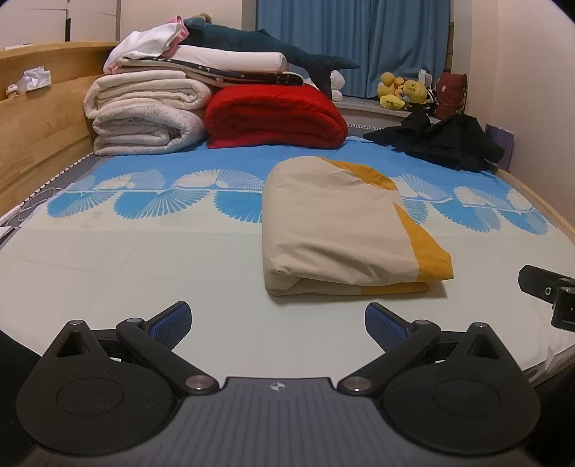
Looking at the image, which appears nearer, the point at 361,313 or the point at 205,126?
the point at 361,313

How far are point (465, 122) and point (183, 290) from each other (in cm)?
132.0

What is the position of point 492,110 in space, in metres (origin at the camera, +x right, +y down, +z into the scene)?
(1.433, -0.882, 1.209)

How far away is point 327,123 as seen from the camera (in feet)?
3.165

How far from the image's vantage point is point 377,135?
1.189 meters

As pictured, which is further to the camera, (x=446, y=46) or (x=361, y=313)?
(x=446, y=46)

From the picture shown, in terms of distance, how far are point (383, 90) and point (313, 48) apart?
0.736 meters

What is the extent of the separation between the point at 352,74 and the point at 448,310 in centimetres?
209.0

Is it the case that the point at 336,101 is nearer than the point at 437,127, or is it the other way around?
the point at 437,127

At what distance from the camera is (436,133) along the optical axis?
105.5cm

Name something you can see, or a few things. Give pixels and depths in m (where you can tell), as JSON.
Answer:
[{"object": "bed sheet", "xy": [126, 259], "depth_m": 0.451}, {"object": "wooden headboard", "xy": [40, 119]}, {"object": "dark teal plush shark", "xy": [259, 47], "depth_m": 0.958}, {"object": "folded red fleece blanket", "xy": [277, 119], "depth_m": 0.956}]

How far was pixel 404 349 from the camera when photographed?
7.4 cm

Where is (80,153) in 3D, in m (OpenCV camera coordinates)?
(-0.944, -0.411, 0.954)

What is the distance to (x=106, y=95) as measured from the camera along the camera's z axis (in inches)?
35.15

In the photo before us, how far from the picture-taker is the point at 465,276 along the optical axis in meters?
0.424

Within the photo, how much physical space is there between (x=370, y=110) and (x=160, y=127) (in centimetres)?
116.1

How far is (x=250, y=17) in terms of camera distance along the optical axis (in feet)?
4.404

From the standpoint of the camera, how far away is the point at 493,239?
0.529 metres
